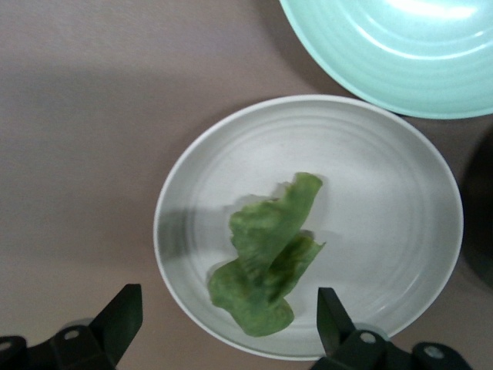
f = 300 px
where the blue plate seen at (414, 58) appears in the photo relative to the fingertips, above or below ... above
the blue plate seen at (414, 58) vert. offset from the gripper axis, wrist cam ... 134 millimeters up
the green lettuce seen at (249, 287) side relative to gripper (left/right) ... right
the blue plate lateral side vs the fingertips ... right
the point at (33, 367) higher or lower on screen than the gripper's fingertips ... lower
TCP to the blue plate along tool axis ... 13 millimeters
